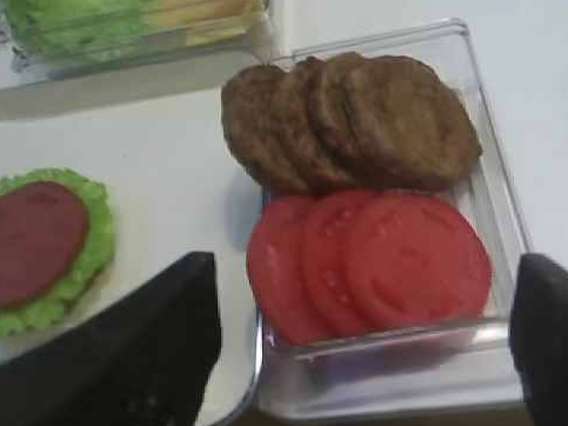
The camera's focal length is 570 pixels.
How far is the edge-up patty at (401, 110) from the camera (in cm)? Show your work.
Physical size: about 9.0 cm
Endpoints: (376, 59), (442, 190)
Apparent size = sqrt((442 - 376)^2 + (190 - 59)^2) = 147 px
Depth = focal length * physical size / apparent size = 570 * 9.0 / 147 = 34.9 cm
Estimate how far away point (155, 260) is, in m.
0.36
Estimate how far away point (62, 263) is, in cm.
33.3
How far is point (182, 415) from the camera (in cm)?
10.4
